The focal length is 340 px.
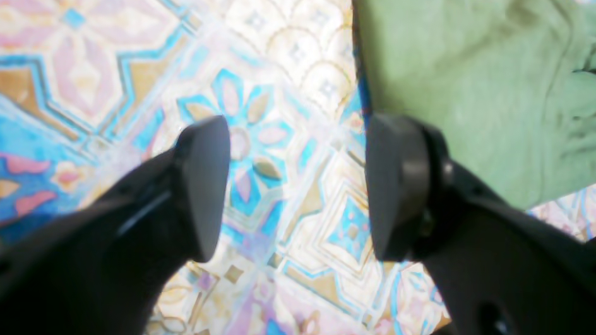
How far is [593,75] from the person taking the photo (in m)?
0.304

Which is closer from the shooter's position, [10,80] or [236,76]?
[10,80]

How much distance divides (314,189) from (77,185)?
0.382ft

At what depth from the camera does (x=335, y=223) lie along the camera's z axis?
0.207m

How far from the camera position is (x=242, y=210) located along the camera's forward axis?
7.18 inches

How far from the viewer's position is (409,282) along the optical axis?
0.753ft

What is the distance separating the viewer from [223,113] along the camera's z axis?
17.8 centimetres

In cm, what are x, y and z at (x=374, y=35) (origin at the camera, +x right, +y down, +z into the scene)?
(4.8, -8.2, 20.8)

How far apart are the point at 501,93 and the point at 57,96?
0.899 feet

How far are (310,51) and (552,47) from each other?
201 mm

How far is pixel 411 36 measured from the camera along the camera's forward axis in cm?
20.9

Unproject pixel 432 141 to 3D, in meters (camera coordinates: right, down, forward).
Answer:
(0.033, -0.007, 0.083)

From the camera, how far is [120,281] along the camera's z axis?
0.242ft

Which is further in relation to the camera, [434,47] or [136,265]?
[434,47]

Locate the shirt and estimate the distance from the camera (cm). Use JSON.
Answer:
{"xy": [467, 87], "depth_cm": 22.7}

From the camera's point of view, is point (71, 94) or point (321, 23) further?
point (321, 23)

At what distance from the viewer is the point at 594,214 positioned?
0.336m

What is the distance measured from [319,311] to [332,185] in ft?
0.241
